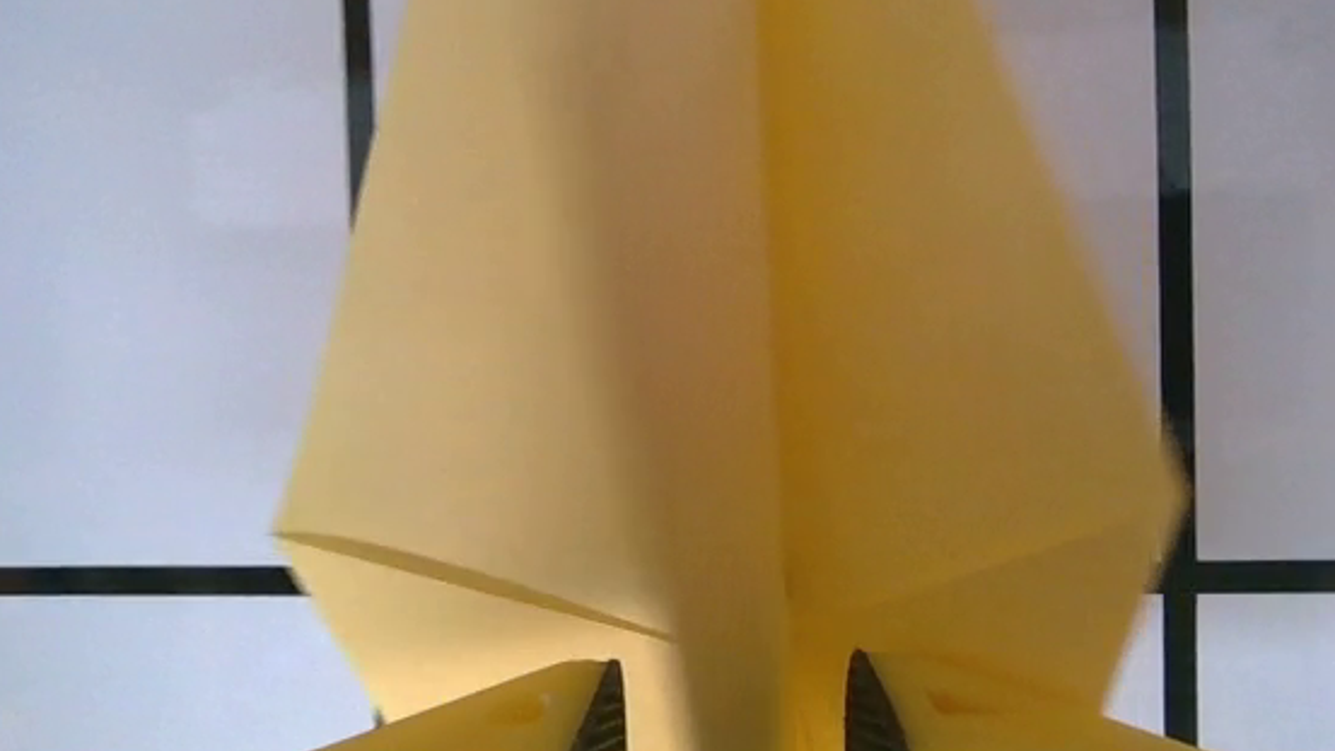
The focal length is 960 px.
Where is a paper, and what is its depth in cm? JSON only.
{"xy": [725, 377], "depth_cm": 11.5}
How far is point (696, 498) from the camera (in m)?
0.116
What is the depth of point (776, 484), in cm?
11.5
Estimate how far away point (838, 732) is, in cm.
11.7
